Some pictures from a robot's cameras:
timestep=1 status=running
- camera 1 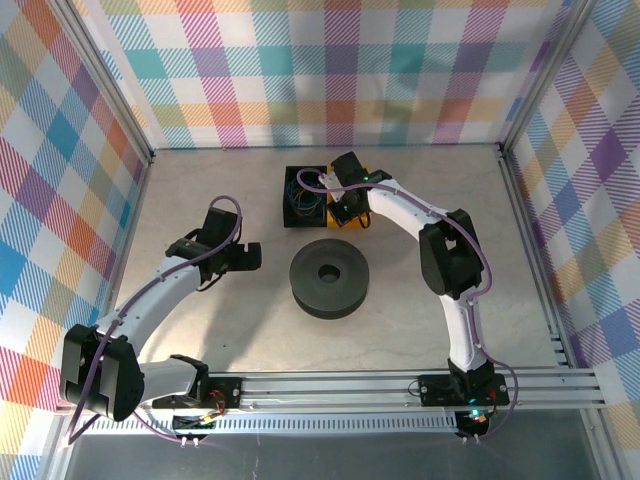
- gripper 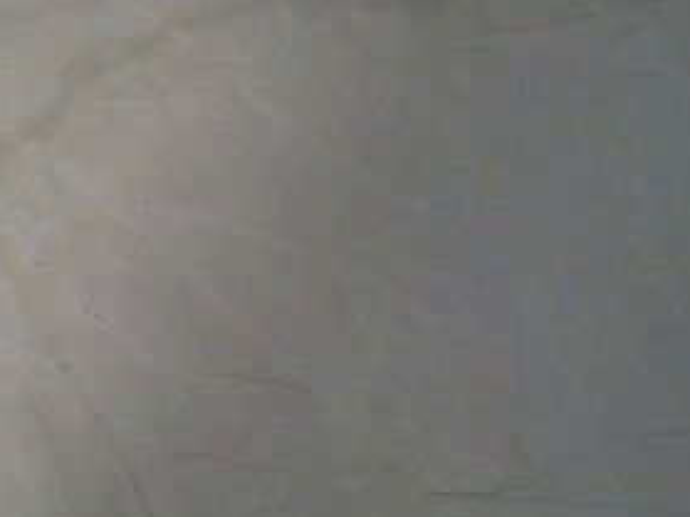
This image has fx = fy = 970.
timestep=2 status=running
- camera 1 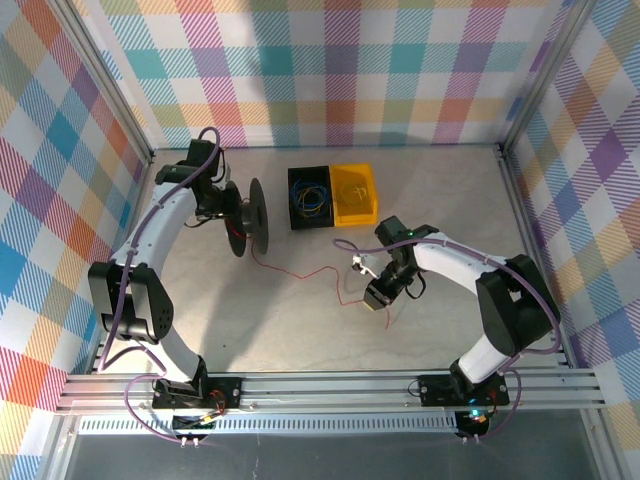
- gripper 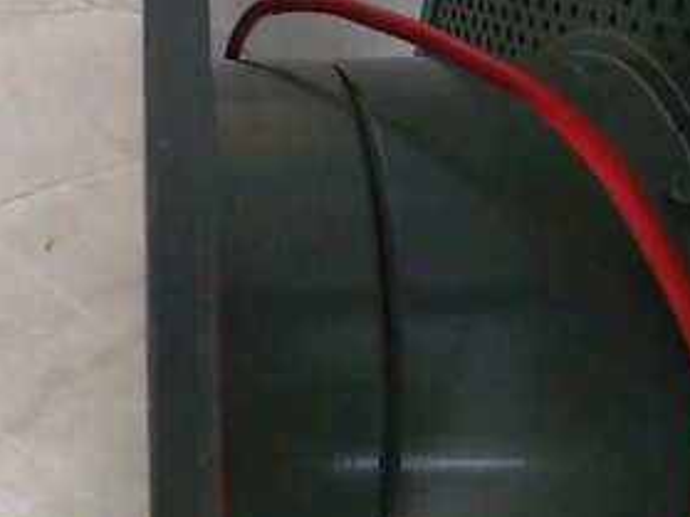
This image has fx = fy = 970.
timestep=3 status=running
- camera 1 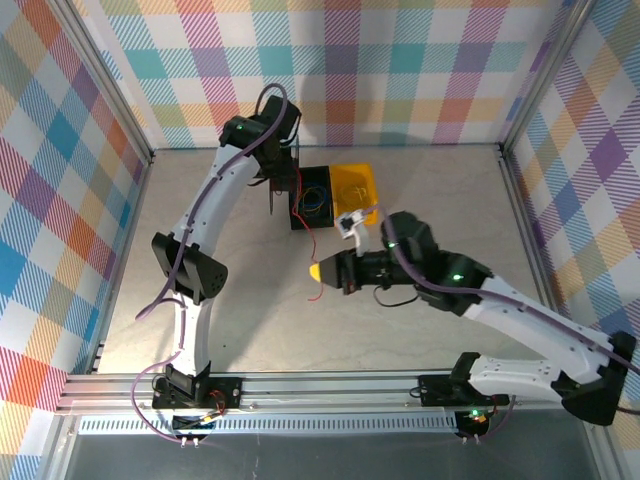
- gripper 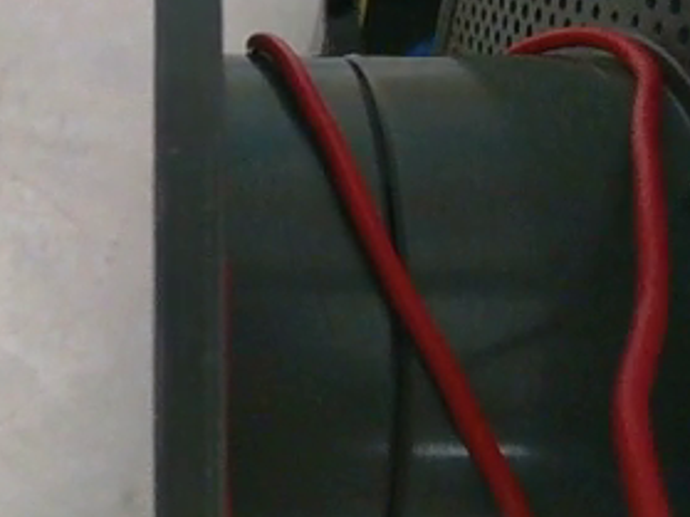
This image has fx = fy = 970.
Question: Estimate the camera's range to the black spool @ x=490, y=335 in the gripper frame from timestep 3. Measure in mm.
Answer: 122 millimeters

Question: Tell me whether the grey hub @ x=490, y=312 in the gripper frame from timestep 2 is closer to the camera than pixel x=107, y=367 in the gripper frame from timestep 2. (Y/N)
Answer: Y

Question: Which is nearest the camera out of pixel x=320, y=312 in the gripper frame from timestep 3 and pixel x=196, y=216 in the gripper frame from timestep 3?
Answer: Pixel x=196, y=216 in the gripper frame from timestep 3

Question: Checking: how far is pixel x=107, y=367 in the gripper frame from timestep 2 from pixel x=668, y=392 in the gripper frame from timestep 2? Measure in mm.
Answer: 162 millimeters

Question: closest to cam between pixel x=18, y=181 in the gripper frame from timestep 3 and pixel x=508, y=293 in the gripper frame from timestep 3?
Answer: Pixel x=508, y=293 in the gripper frame from timestep 3

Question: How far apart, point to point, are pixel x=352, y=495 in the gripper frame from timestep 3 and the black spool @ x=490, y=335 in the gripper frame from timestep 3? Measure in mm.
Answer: 25 millimeters

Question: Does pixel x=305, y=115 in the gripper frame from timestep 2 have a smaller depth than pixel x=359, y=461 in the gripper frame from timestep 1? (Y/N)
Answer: Y

